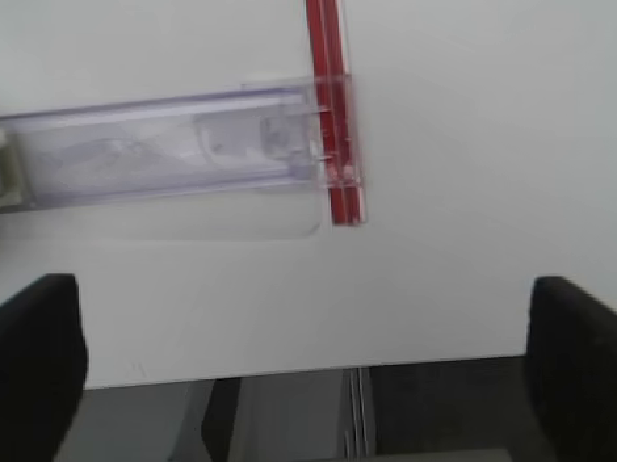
**Question:** how far do I still have to push forward to be even with the red strip
Answer in centimetres.
**Answer:** about 10.7 cm

**Question:** Estimate the left/right move needed to align the gripper with the red strip. Answer in centimetres.
**Answer:** right by 0.9 cm

